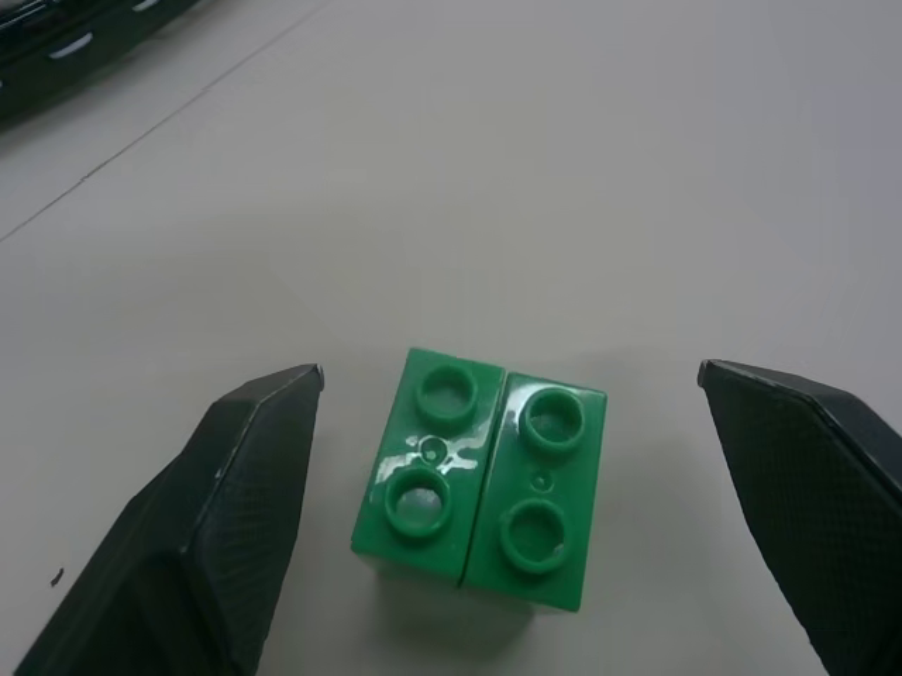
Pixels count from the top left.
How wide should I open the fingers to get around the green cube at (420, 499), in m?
0.017 metres.

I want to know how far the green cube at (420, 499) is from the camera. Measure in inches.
3.4 inches.

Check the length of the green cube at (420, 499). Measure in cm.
3.4 centimetres.

